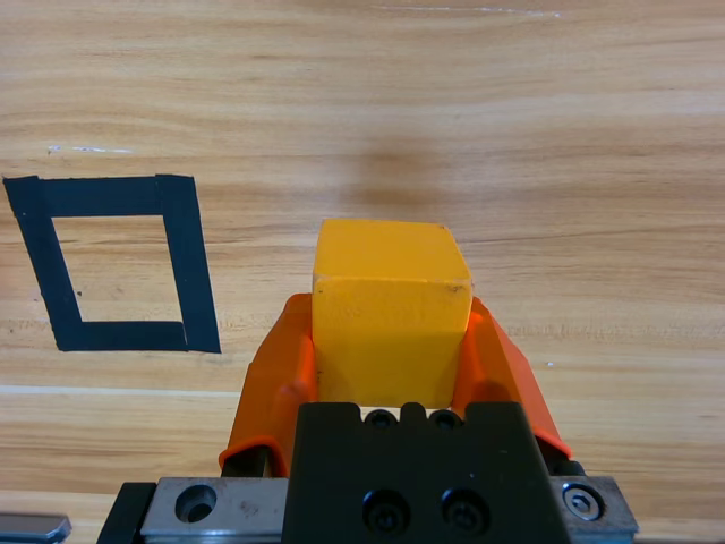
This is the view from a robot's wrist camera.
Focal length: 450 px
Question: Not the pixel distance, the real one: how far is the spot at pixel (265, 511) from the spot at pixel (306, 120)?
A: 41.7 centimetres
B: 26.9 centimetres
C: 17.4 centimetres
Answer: C

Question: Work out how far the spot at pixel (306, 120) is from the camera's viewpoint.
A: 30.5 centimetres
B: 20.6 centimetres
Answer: B

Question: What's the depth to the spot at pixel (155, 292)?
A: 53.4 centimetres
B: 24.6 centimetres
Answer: B

